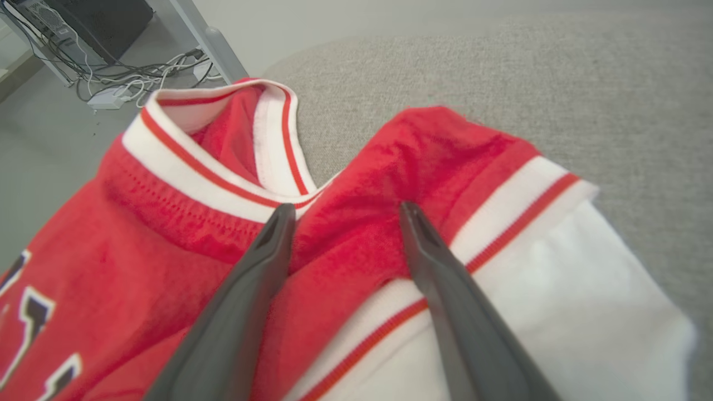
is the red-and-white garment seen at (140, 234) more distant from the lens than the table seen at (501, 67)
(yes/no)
No.
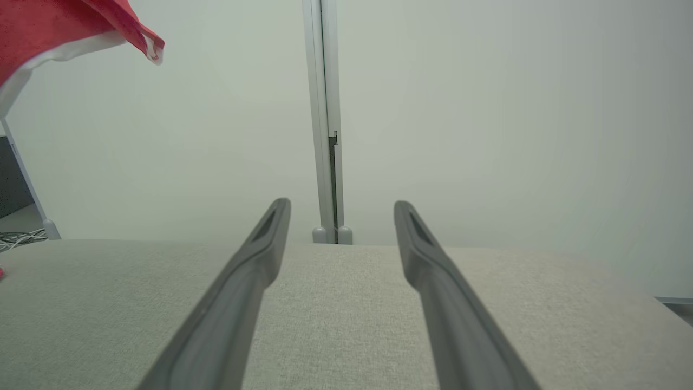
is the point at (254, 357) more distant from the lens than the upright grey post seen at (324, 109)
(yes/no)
No.
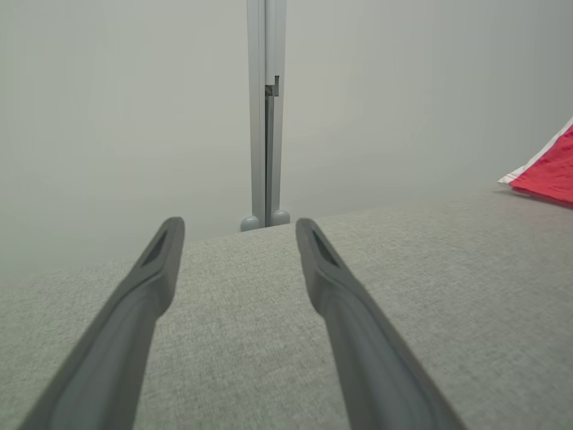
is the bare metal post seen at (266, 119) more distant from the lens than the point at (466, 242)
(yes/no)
Yes.
